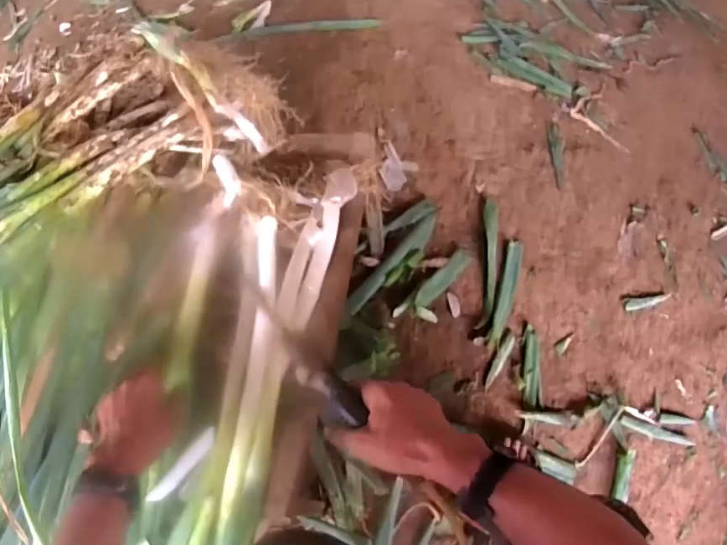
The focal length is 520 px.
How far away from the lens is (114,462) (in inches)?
15.33

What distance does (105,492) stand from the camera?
1.181ft

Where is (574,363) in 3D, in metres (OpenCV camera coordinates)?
(0.405, 0.160, 0.904)

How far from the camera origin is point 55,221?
1.722ft

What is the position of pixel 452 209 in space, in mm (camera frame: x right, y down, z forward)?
(187, -129, 1054)

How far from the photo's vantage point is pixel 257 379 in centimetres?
54.7

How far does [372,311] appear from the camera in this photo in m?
0.964

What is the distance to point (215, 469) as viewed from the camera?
1.708ft

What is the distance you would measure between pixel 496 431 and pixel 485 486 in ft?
1.605

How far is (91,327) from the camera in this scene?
0.555 metres

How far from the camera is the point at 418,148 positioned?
3.698ft

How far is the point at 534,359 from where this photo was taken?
35.83 inches

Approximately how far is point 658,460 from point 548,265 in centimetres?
43.9

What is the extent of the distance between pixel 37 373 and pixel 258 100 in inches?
18.43

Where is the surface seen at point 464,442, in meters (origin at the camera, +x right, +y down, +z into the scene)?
(0.089, 0.137, 0.405)
